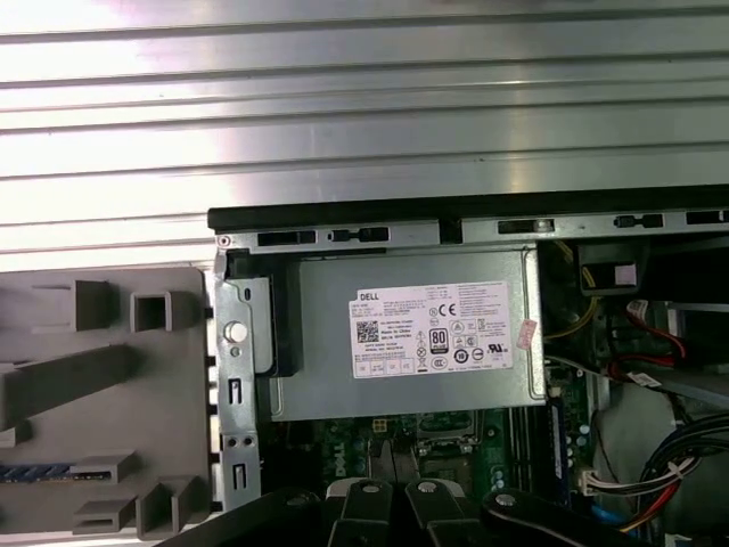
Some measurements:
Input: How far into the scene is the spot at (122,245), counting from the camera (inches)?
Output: roughly 14.8 in
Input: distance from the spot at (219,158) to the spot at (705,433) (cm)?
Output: roughly 41.6 cm
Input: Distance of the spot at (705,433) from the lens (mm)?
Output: roughly 302 mm
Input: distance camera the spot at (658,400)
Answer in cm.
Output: roughly 37.4 cm
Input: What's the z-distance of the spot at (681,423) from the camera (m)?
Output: roughly 0.323 m
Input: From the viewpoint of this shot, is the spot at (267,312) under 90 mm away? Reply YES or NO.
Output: NO
